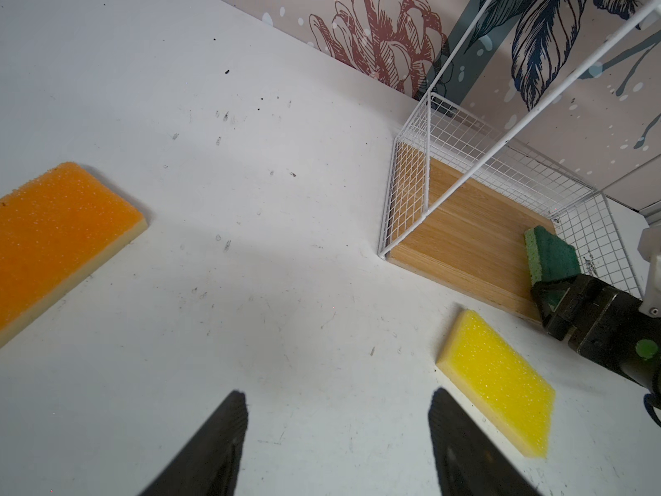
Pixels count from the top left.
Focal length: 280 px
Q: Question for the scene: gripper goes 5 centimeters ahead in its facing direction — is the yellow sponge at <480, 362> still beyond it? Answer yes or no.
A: yes
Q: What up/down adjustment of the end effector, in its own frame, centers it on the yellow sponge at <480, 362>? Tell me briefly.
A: The gripper should go 13.1 centimeters down.
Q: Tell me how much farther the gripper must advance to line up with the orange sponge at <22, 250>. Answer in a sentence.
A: The forward offset of the orange sponge at <22, 250> from the gripper's fingertips along the approach axis is 9.9 centimeters.
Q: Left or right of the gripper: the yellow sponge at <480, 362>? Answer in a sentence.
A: Aligning the TCP with the yellow sponge at <480, 362> requires a shift to the right.
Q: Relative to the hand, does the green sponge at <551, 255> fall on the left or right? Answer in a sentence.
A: Compared with the jaws, the green sponge at <551, 255> is off to the right.
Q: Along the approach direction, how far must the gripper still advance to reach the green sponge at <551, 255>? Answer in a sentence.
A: The approach-axis offset between the TCP and the green sponge at <551, 255> is 25.9 centimeters.
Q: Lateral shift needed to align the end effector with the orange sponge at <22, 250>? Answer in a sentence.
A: With respect to the gripper tips, the lateral displacement of the orange sponge at <22, 250> is 20.0 centimeters to the left.
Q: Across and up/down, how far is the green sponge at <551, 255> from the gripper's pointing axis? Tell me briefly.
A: It's 29.0 centimeters to the right and 9.4 centimeters down.
